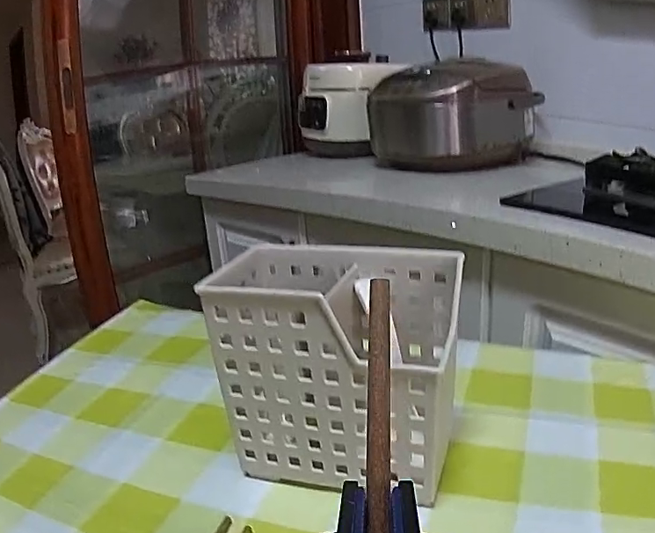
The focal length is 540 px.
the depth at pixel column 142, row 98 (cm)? The depth is 126.8 centimeters.
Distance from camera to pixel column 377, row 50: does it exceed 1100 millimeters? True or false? true
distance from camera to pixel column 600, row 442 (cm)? Approximately 36.3 centimeters.
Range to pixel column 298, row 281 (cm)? 38.3 centimeters.
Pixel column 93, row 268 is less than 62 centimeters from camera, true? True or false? false
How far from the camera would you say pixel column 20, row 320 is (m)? It's roughly 2.813 meters from the lens.
